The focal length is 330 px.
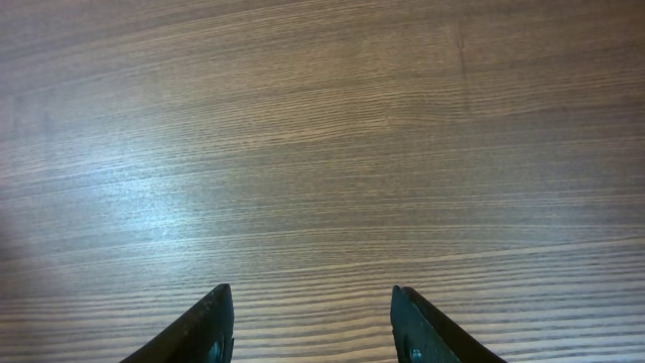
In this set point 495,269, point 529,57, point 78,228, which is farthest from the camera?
point 78,228

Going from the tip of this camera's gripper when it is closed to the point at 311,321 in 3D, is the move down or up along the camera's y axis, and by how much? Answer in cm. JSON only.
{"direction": "down", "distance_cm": 9.0}

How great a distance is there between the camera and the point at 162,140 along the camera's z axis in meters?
0.33

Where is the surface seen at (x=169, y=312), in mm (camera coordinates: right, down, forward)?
(-141, 124, 305)

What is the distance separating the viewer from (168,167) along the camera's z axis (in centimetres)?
32.9

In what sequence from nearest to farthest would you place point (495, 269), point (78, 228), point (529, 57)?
point (495, 269) < point (529, 57) < point (78, 228)

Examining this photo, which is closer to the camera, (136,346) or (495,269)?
(495,269)

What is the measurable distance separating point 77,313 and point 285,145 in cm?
26.1

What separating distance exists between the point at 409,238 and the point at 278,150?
147mm

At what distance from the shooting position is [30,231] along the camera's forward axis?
0.34 meters

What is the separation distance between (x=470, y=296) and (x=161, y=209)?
297 millimetres

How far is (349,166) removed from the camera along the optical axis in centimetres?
30.7

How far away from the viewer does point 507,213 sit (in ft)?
0.93

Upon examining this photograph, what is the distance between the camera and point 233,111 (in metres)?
0.33

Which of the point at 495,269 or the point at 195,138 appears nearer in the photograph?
the point at 495,269

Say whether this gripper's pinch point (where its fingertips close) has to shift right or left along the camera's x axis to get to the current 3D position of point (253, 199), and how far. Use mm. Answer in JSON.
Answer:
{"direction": "left", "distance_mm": 63}

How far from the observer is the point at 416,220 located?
29.2 cm

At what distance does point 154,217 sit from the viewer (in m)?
0.32

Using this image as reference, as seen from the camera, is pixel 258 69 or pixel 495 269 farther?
pixel 258 69

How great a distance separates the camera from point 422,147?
0.990 ft

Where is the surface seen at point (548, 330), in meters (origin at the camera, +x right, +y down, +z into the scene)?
(0.189, 0.123, 0.266)

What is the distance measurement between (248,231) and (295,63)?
0.17 meters

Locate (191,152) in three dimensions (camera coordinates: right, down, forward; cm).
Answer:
(-12.8, -2.8, 32.8)

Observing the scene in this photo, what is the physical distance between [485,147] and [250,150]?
0.22m

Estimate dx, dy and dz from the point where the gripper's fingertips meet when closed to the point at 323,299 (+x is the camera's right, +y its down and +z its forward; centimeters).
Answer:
(0.3, 7.1, 19.6)

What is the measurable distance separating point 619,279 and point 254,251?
0.31 meters

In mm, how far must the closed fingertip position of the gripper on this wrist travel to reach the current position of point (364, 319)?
212
